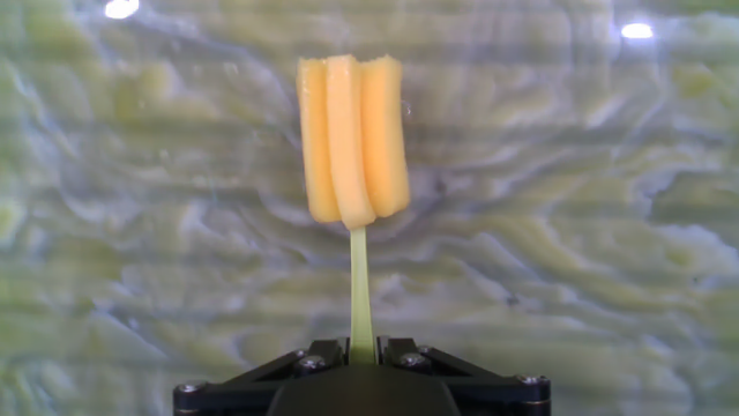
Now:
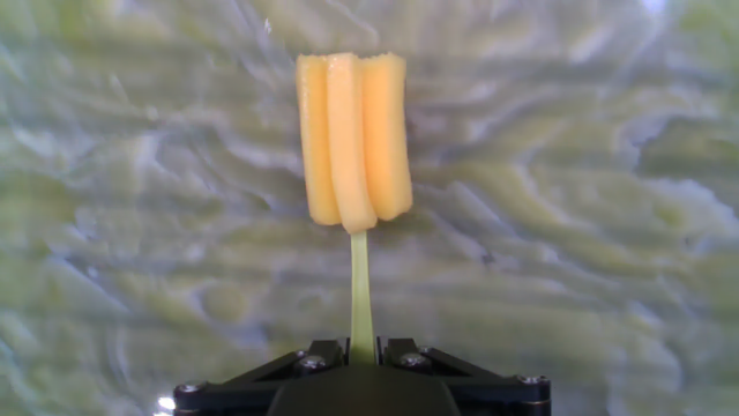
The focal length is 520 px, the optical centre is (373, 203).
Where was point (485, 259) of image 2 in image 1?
[509, 301]
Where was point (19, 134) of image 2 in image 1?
[70, 204]
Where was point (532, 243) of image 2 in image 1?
[553, 285]
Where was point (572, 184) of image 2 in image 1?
[589, 232]
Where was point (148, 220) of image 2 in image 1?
[192, 275]
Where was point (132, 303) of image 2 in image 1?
[175, 351]
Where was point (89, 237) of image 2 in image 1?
[133, 292]
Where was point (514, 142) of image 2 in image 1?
[535, 197]
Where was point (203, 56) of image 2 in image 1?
[246, 128]
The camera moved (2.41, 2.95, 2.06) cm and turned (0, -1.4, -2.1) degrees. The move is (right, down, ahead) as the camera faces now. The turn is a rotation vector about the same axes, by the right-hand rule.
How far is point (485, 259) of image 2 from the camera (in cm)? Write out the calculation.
Same point in image 1: (509, 301)
Lens distortion: small
With the camera's turn undone = (509, 301) rotated by (0, 1.4, 2.1) degrees = (519, 307)
Disparity in y = 307 - 259 = 48 px
Pixels from centre = 307 - 203 = 104 px
Depth = (focal length * move down - pixels from centre * move ahead) / disparity = (520 * 2.95 - 104 * 2.06) / 48 = (1534 - 214.24) / 48 = 1319.76 / 48 = 27.5 cm
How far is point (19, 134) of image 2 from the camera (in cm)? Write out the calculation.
Same point in image 1: (70, 204)
Lens distortion: small
With the camera's turn undone = (70, 204) rotated by (0, 1.4, 2.1) degrees = (87, 193)
Disparity in x = 87 - 19 = 68 px
Pixels from centre = 87 - 373 = -286 px
Depth = (focal length * move right - pixels from centre * move ahead) / disparity = (520 * 2.41 - (-286) * 2.06) / 68 = (1253.2 - (-589.16)) / 68 = 1842.36 / 68 = 27.1 cm
